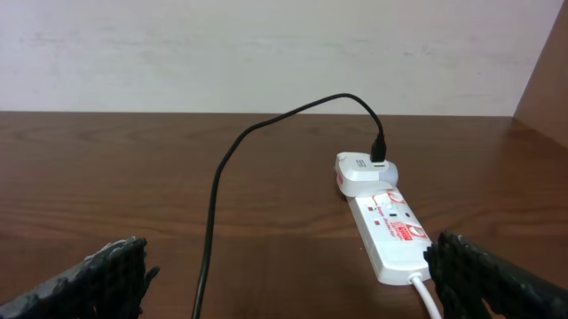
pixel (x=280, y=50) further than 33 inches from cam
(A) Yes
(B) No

B

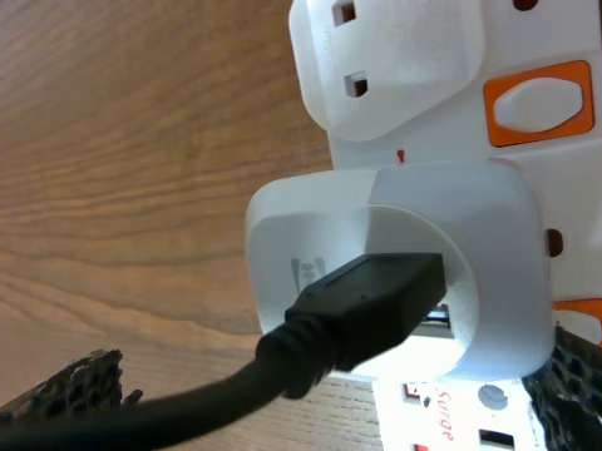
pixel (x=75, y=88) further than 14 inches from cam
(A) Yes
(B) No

B

